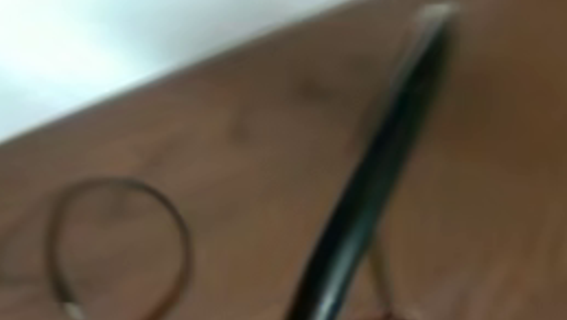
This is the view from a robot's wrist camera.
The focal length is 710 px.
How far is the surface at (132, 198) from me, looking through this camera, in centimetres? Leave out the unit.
58.3
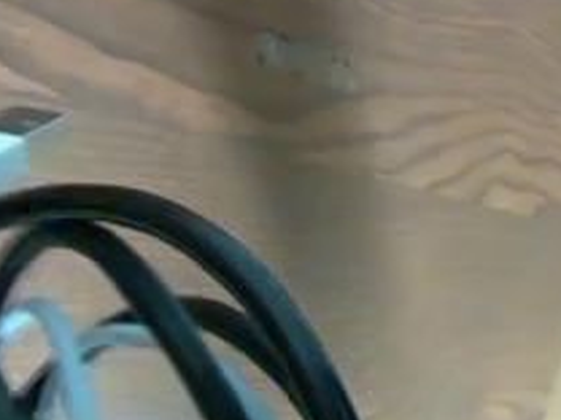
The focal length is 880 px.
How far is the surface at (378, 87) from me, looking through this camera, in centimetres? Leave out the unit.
48.7
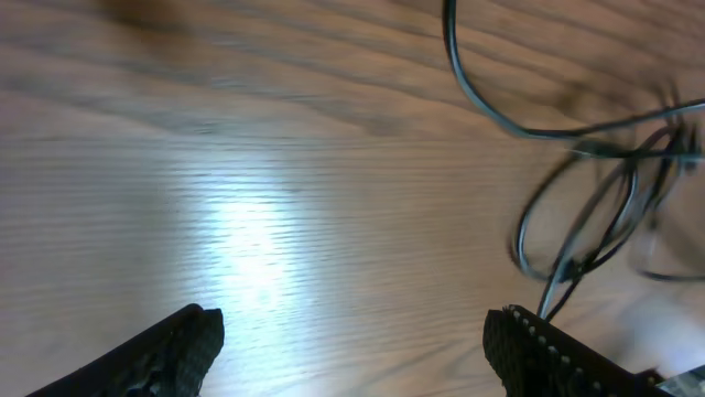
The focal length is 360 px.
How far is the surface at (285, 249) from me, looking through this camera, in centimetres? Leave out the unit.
19.1
